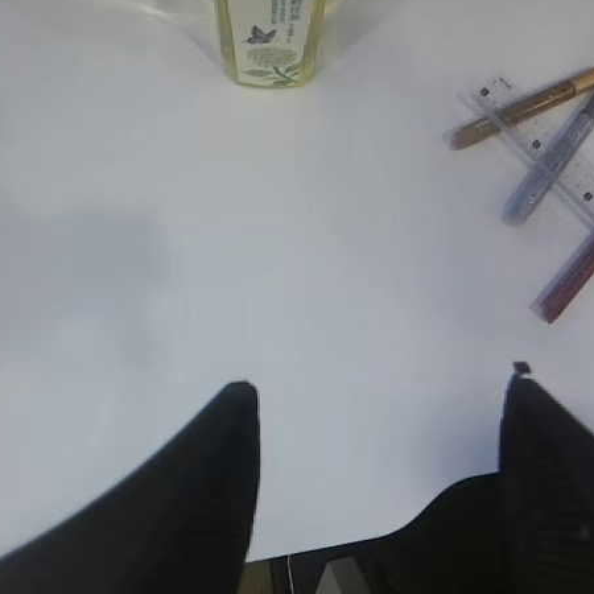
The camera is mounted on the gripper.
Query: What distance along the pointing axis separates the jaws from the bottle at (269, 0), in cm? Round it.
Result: approximately 24 centimetres
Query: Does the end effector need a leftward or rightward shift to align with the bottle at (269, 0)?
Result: left
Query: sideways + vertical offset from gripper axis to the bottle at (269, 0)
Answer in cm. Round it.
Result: 5 centimetres to the left and 7 centimetres up
